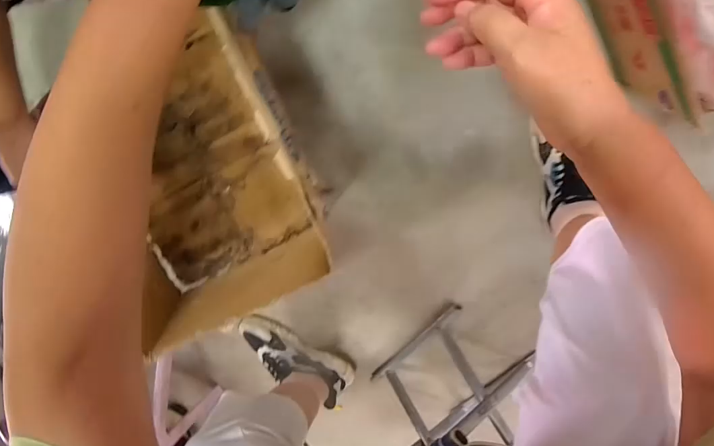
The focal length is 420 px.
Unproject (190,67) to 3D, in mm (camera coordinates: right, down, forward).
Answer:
(-269, -232, 575)

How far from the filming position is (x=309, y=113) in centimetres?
61.9

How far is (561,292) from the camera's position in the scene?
14.44 inches

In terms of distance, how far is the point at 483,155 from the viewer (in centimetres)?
59.6

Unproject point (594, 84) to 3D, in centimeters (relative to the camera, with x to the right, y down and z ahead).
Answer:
(11.8, -7.2, 17.8)

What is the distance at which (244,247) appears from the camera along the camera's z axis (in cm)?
67.5

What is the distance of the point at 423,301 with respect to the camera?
0.752m

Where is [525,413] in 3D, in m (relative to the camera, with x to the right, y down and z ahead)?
(0.133, 0.163, 0.300)

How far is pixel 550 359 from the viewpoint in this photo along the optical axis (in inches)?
12.01

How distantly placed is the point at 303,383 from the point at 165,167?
46.1cm

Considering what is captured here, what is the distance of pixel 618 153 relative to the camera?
0.180 metres

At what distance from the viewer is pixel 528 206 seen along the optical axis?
62.5cm

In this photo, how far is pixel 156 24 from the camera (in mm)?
163
